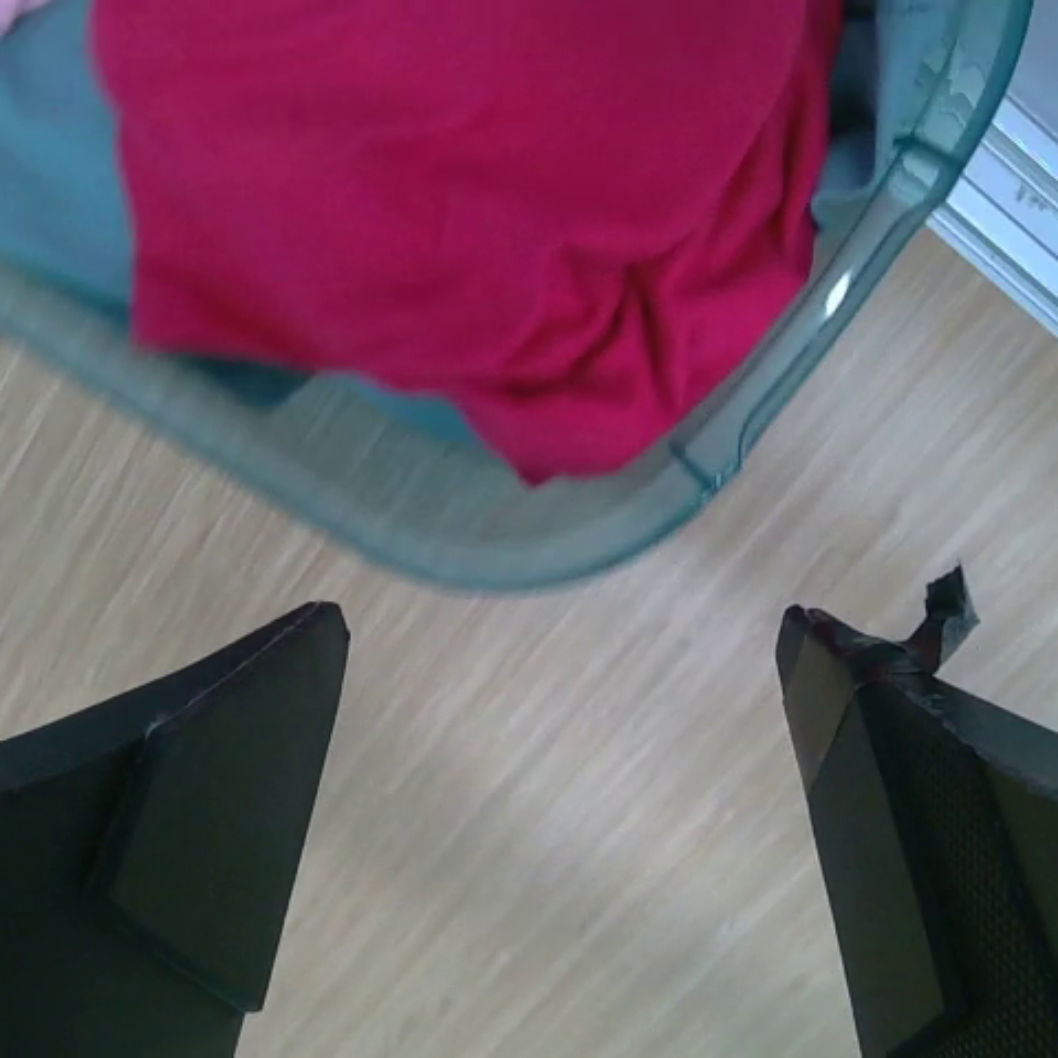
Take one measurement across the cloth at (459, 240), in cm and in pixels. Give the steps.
Physical size ≈ 18.5 cm
Edge pixels: (137, 240), (812, 240)
Size in pixels = 812 - 137 = 675 px
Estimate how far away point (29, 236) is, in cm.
24.0
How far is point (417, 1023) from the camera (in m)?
0.40
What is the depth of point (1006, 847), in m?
0.07
